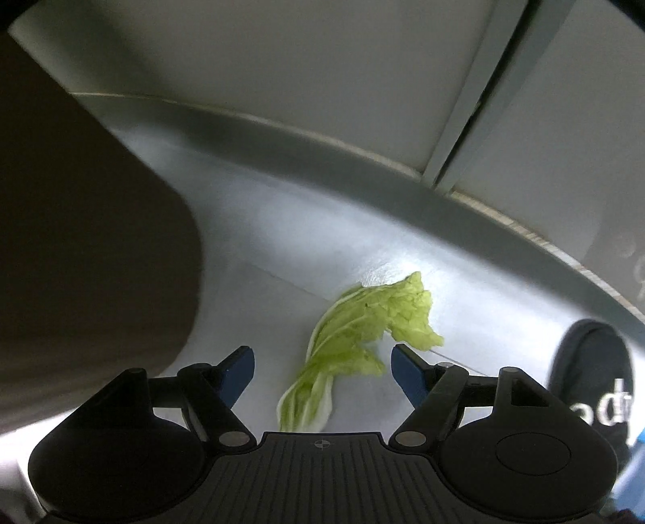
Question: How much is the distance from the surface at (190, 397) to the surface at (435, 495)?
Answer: 2.6 inches.

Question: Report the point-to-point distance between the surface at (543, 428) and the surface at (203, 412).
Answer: 3.3 inches.

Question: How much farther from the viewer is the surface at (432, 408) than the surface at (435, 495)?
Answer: 1.1 inches.

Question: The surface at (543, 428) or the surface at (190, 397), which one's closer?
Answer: The surface at (543, 428).

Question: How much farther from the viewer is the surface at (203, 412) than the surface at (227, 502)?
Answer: 1.1 inches.

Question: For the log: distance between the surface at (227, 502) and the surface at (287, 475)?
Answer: 0.5 inches.

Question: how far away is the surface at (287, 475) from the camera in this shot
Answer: 1.9 inches.

